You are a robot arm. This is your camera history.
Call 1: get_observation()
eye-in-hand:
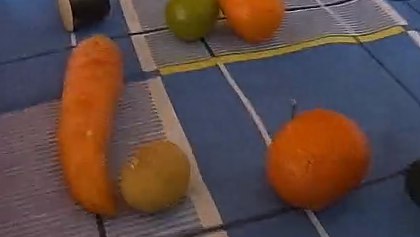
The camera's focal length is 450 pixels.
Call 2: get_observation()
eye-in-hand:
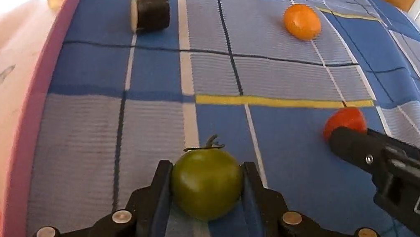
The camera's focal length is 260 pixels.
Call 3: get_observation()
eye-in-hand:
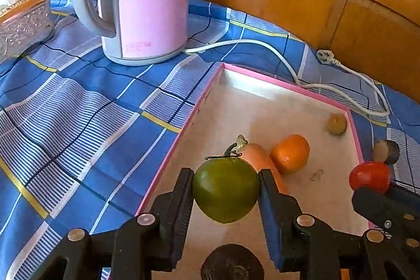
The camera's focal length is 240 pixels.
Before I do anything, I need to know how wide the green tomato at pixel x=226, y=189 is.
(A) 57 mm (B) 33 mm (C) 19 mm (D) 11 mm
(B)
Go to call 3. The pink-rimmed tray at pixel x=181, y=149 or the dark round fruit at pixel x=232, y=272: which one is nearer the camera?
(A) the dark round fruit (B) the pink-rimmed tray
(A)
